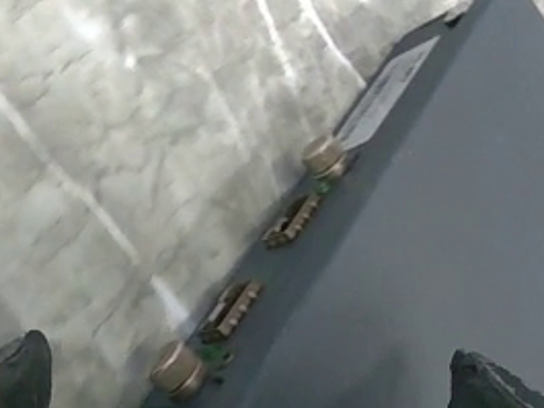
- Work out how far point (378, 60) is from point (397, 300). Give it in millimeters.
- Approx. 108 mm.
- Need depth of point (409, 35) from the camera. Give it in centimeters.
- Approx. 24.9 cm.
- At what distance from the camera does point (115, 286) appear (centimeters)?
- Approx. 17.8 cm.
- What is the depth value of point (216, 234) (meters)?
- Approx. 0.198 m.
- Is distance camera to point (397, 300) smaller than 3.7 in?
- No.
